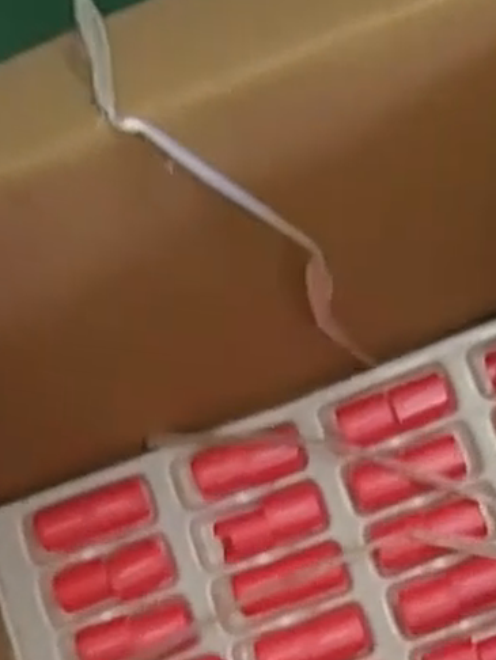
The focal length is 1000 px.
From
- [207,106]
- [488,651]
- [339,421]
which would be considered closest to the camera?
[207,106]

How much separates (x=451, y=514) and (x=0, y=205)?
0.373 meters

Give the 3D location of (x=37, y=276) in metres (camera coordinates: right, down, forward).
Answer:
(-0.091, -0.022, 0.453)

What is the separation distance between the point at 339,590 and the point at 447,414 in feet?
0.444

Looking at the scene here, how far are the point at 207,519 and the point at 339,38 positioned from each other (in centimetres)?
38.6

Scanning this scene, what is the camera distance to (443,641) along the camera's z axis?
615 mm

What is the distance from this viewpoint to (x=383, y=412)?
0.656 meters

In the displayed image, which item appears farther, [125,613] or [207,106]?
[125,613]

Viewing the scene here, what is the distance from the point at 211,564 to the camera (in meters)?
0.658

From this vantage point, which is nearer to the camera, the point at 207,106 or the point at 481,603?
the point at 207,106

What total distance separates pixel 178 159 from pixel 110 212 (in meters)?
0.054

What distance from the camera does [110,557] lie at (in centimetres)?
65.2

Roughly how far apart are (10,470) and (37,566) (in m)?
0.083

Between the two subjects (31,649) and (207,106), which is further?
(31,649)

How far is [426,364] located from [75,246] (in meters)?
0.304

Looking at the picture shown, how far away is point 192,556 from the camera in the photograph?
2.156 feet

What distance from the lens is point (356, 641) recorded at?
62.4 centimetres

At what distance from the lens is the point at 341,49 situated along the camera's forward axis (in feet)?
1.188

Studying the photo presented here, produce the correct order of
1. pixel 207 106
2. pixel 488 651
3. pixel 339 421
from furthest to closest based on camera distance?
pixel 339 421
pixel 488 651
pixel 207 106

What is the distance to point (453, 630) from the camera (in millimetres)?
614

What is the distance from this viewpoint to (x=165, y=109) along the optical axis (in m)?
0.359

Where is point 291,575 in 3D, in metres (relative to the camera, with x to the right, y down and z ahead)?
(0.028, 0.161, 0.641)

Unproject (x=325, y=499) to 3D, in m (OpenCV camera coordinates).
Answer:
(0.051, 0.112, 0.653)
